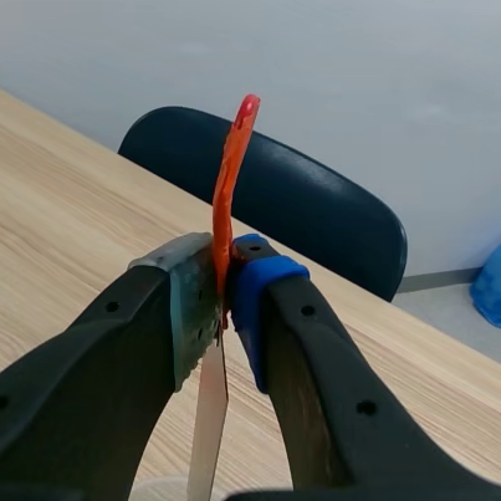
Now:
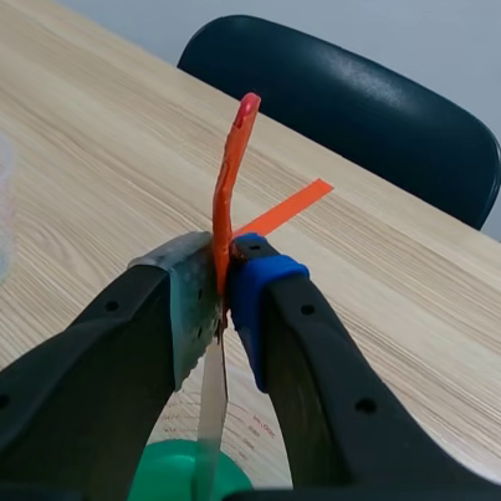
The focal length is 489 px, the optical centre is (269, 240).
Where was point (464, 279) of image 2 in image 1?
[378, 351]
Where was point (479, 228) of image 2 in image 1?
[390, 299]
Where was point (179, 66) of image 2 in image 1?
[120, 154]
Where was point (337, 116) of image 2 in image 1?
[266, 199]
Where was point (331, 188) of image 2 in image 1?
hidden
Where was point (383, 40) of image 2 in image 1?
[305, 106]
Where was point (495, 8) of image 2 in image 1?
[401, 77]
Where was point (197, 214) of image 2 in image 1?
hidden
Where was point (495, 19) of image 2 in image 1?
[402, 86]
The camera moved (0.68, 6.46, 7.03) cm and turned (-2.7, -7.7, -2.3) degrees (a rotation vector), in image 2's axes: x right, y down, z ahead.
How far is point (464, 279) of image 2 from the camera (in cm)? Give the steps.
In image 1: (378, 351)
Lens distortion: small
Without the rotation = (378, 351) rotated by (2.7, 7.7, 2.3) degrees = (444, 337)
Disparity in y = 337 − 279 = 58 px
Pixels from centre = 337 − 240 = 97 px
Depth = (focal length × move down − pixels from centre × move ahead) / disparity = (489 × 6.46 − 97 × 7.03) / 58 = (3158.94 − 681.91) / 58 = 2477.03 / 58 = 42.7 cm
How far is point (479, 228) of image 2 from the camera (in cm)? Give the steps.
In image 1: (390, 299)
Lens distortion: small
Without the rotation = (390, 299) rotated by (2.7, 7.7, 2.3) degrees = (460, 284)
Disparity in y = 284 − 228 = 56 px
Pixels from centre = 284 − 240 = 44 px
Depth = (focal length × move down − pixels from centre × move ahead) / disparity = (489 × 6.46 − 44 × 7.03) / 56 = (3158.94 − 309.32) / 56 = 2849.62 / 56 = 50.9 cm
